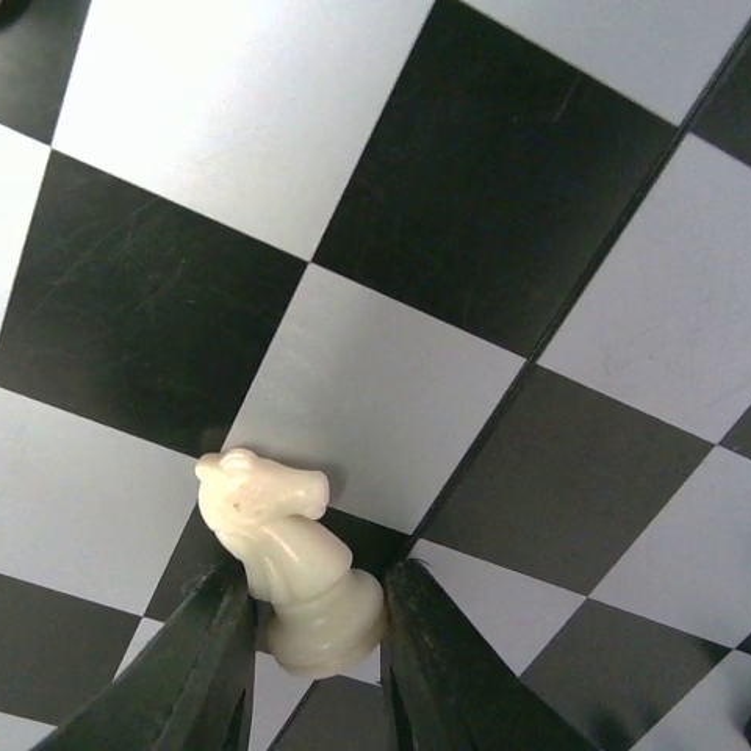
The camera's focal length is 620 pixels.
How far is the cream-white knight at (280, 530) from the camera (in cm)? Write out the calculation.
Physical span ≈ 3.3 cm
Opposite edges: (240, 449), (349, 667)
Span in the image = √((349 - 240)² + (667 - 449)²) = 244 px
Distance from the camera = focal length · physical span / span in the image = 620 · 3.3 / 244 = 8.4 cm
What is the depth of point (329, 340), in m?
0.08
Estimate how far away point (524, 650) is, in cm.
10.4
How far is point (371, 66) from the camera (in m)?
0.07
